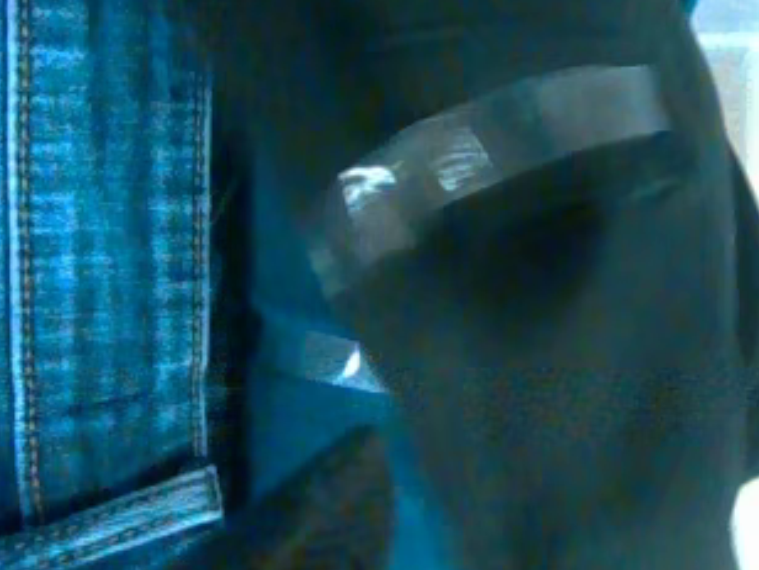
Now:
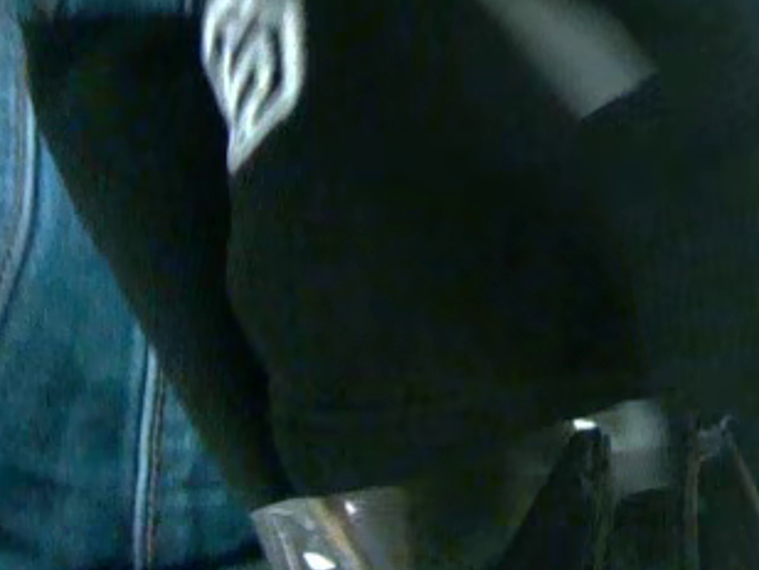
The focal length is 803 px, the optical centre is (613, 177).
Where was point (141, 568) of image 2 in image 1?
[29, 510]
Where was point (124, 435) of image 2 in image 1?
out of view
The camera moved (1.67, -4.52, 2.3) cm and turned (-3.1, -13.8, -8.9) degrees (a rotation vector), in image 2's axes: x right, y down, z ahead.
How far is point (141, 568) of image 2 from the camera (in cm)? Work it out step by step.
Match in image 1: (29, 510)
Lens distortion: too large to triangulate
Estimated depth ≈ 18.3 cm
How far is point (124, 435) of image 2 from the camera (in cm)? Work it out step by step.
Match in image 1: out of view, so can't triangulate
Estimated depth ≈ 18.2 cm
